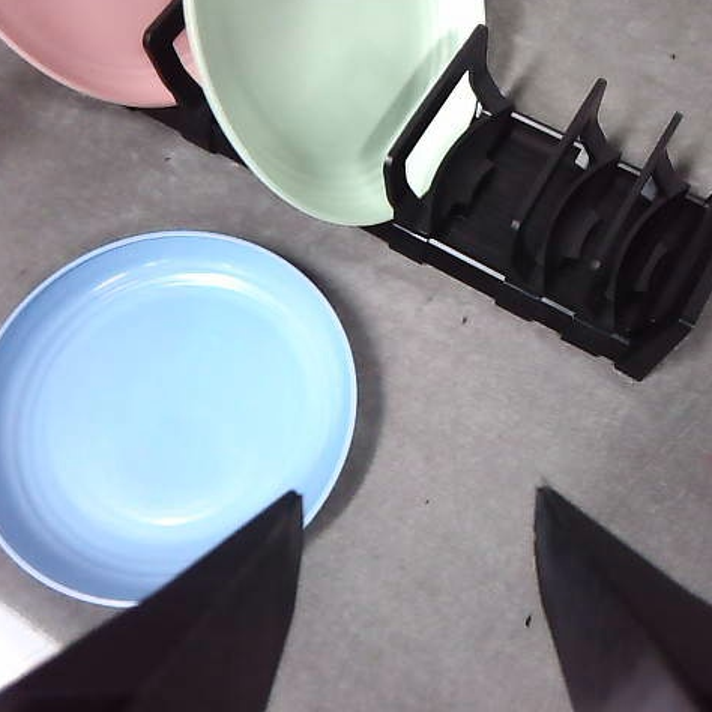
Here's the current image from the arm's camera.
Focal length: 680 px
Along where the gripper points, the separation between its tips and the rack near (568, 233) is 11.4 inches.
The lateral move that lines the hand up with the rack near (568, 233) is 3.5 inches to the right.
